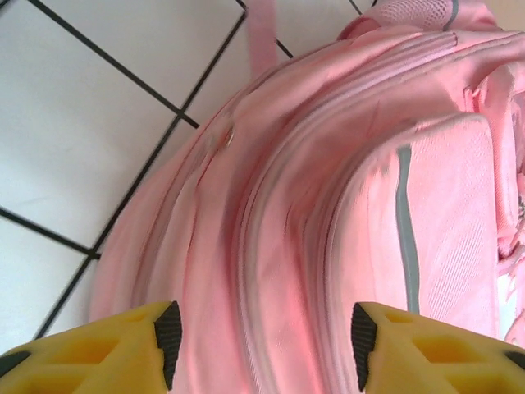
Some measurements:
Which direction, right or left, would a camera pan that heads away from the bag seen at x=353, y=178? left
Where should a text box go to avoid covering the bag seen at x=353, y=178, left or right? left
